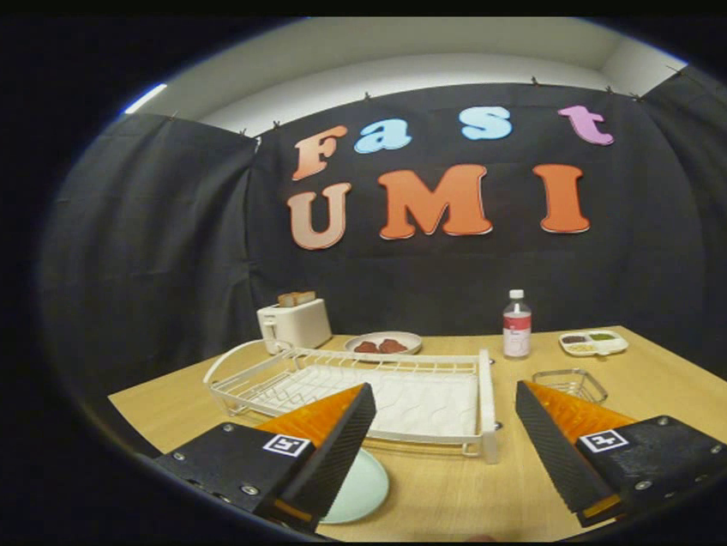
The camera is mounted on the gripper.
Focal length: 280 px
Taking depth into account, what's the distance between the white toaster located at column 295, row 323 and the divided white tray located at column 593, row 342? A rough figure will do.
73 cm

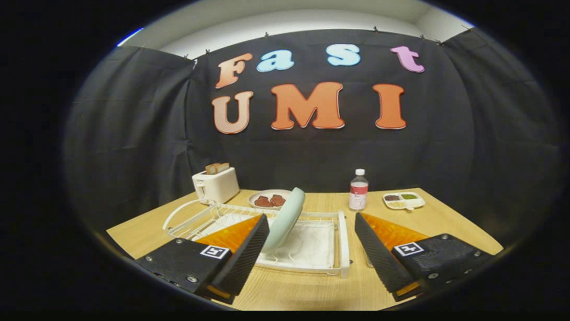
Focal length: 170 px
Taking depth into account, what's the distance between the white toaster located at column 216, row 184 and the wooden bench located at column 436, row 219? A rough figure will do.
81 cm

